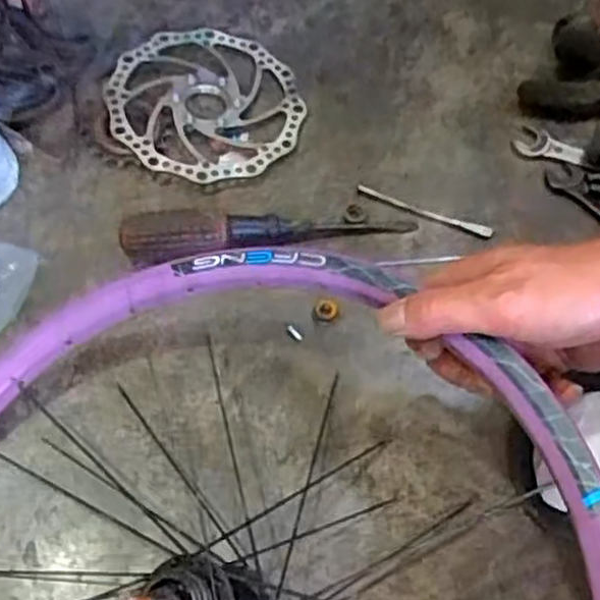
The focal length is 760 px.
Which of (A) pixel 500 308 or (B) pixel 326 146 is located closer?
(A) pixel 500 308

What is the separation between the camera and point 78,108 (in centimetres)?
61.2

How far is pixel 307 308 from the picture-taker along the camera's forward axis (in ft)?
1.75

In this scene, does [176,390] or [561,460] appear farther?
[176,390]

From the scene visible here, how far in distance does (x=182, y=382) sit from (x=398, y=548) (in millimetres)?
179

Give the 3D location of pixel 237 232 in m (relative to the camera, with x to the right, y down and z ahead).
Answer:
(-0.044, -0.048, 0.546)

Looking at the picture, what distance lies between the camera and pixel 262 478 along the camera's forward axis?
488 mm

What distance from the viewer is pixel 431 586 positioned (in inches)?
18.16

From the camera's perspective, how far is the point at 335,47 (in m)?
0.65

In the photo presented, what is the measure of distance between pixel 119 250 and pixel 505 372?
29.8 centimetres

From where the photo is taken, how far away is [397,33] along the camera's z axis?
0.66m

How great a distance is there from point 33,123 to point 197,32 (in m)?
0.16

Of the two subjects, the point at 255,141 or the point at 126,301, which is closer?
the point at 126,301

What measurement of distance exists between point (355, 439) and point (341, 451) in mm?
12

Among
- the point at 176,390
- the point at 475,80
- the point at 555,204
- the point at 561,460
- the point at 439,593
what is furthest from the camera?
the point at 475,80

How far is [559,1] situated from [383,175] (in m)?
0.25

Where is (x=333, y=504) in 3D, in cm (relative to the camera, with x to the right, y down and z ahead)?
(2.2, 13.1, 48.2)

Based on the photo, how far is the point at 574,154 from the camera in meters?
0.61

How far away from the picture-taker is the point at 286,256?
0.44 m

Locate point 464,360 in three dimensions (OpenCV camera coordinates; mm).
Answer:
(83, 31, 384)

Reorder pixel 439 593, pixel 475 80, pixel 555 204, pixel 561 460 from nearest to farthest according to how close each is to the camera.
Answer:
1. pixel 561 460
2. pixel 439 593
3. pixel 555 204
4. pixel 475 80

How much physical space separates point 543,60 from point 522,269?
1.211 feet

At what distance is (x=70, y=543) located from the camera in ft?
1.52
